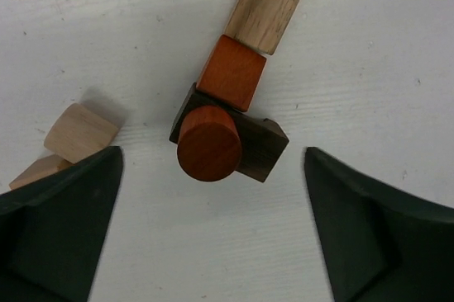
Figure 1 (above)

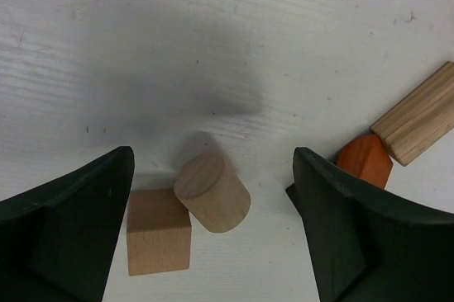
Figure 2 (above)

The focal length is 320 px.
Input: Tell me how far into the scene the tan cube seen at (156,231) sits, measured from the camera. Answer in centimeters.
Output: 15 cm
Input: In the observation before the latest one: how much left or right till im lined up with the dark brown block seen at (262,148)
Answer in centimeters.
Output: 3 cm to the right
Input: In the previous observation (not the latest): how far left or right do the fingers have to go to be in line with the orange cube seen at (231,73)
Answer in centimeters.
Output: 1 cm to the right
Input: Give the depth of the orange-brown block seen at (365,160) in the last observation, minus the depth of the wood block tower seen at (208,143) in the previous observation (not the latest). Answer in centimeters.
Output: 3 cm
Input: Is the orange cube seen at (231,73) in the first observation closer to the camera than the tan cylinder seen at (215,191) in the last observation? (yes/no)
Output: no
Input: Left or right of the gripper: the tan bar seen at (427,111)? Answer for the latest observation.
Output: right
